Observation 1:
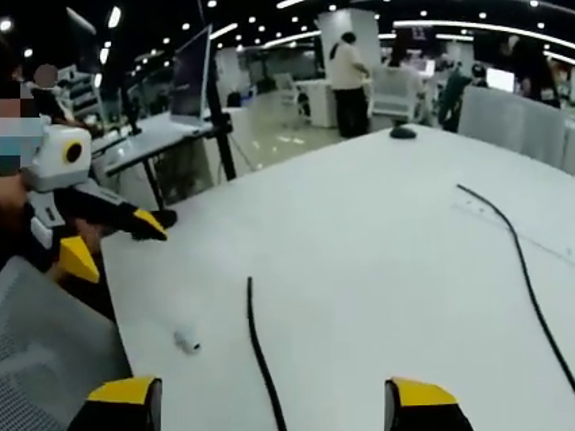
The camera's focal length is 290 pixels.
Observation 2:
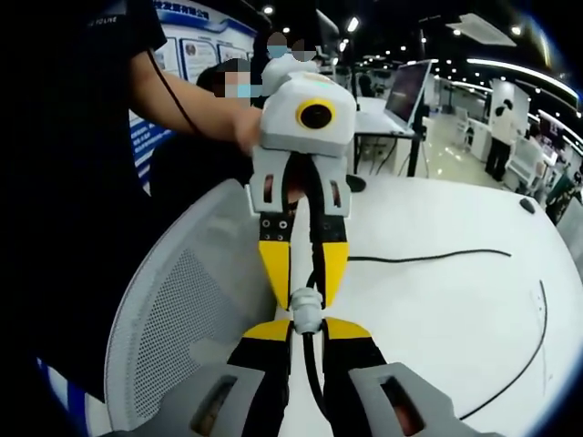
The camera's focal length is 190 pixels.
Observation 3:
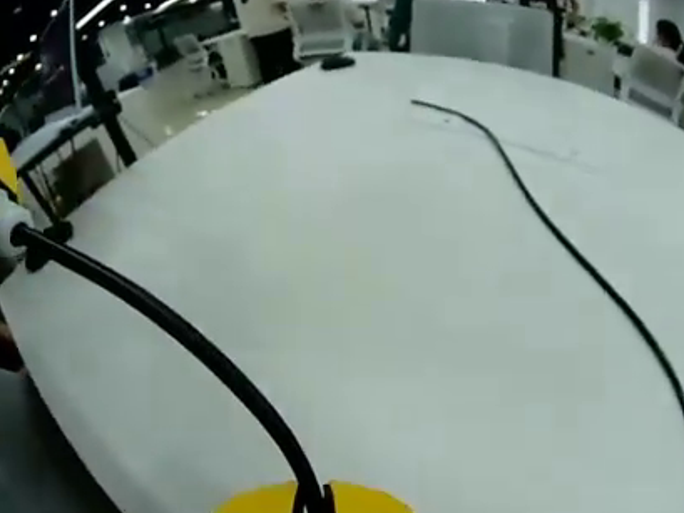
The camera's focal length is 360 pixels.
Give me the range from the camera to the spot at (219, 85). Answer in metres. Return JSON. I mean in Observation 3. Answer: {"result_m": 4.26}
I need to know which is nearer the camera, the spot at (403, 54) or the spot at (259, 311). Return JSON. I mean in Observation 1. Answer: {"result": "spot at (259, 311)"}
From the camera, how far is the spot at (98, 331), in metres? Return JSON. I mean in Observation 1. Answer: {"result_m": 0.28}
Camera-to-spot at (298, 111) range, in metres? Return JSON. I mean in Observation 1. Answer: {"result_m": 4.76}
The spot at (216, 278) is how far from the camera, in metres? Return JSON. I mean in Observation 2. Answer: {"result_m": 0.25}
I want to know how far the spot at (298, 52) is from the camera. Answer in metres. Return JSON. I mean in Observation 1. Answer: {"result_m": 5.57}
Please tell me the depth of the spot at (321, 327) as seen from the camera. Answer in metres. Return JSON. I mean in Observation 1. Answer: {"result_m": 0.29}
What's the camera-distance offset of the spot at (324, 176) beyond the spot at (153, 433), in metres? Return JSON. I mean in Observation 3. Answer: {"result_m": 0.22}
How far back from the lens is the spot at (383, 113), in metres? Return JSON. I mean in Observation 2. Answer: {"result_m": 0.65}
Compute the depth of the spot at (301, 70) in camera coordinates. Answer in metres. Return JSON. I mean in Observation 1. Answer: {"result_m": 5.62}
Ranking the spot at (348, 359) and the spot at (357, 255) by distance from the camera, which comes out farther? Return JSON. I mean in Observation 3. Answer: {"result": "spot at (357, 255)"}
